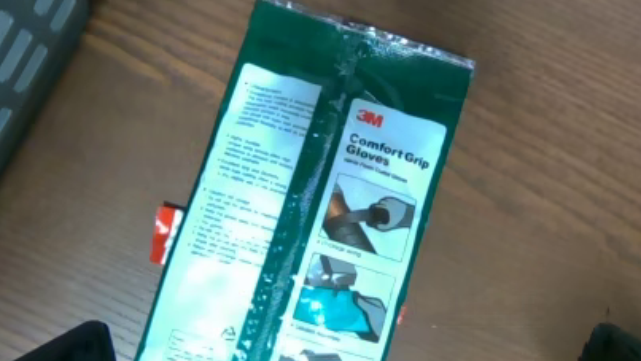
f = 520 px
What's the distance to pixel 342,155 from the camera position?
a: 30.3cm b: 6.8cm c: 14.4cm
a
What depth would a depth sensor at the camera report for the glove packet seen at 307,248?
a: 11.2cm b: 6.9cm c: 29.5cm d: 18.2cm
c
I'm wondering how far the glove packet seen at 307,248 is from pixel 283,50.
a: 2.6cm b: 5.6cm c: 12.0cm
c
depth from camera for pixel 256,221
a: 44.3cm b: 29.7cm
b
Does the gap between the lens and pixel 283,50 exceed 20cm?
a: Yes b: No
a
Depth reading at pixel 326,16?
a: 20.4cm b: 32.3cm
b
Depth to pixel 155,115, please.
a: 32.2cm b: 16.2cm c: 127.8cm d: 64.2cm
a
